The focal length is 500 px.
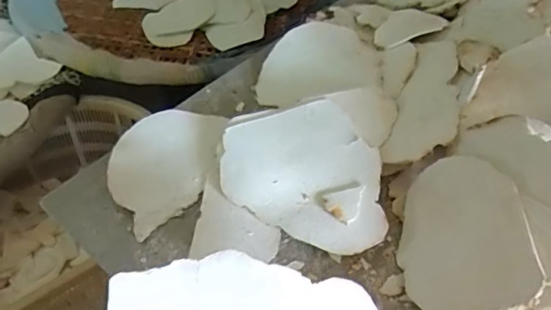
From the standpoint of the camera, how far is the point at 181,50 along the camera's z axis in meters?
1.13

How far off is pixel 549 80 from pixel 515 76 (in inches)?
1.15

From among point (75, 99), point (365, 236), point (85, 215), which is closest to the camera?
point (365, 236)

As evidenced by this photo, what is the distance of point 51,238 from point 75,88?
12.33 inches

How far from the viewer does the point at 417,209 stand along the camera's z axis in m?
0.45

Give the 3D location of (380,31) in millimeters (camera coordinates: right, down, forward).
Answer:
(128, -150, 611)

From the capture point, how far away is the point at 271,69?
609 millimetres

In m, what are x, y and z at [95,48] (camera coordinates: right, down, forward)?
(-0.416, -0.244, 1.156)

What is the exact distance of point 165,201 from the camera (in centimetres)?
48.9

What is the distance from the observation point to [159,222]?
0.48 meters

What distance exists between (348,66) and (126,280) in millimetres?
356

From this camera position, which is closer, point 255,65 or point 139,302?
point 139,302

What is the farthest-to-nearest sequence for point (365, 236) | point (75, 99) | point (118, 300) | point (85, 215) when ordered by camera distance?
point (75, 99)
point (85, 215)
point (365, 236)
point (118, 300)

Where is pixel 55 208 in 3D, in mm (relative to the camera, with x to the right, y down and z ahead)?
(-219, 53, 500)

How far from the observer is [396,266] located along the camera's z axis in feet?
1.43

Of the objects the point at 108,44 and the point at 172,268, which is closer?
the point at 172,268

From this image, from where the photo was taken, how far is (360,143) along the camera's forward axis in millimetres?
482

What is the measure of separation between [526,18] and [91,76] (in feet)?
2.78

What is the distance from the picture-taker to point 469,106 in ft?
1.52

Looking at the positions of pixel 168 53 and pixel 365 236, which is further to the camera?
pixel 168 53

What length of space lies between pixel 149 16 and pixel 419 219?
95.8 centimetres

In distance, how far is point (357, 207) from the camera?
1.458ft

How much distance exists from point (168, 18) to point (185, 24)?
56 mm
